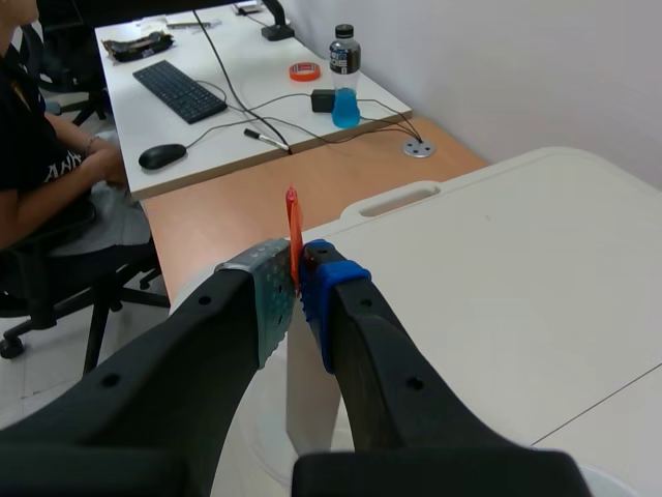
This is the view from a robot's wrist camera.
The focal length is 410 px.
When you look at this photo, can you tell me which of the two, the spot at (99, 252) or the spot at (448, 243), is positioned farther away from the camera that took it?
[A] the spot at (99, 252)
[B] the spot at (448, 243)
[A] the spot at (99, 252)
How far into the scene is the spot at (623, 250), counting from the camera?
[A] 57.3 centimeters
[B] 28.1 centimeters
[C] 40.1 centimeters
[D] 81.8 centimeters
[C] 40.1 centimeters
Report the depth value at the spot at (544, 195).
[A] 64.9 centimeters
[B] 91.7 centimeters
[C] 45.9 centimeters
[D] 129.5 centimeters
[C] 45.9 centimeters
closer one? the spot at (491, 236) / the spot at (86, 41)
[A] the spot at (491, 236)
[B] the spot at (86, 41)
[A] the spot at (491, 236)
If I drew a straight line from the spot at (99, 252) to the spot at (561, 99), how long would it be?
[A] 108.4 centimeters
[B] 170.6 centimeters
[A] 108.4 centimeters
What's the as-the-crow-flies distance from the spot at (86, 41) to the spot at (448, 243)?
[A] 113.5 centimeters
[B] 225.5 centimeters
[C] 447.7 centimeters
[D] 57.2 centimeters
[B] 225.5 centimeters
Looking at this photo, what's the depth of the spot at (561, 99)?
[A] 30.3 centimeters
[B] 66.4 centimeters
[B] 66.4 centimeters
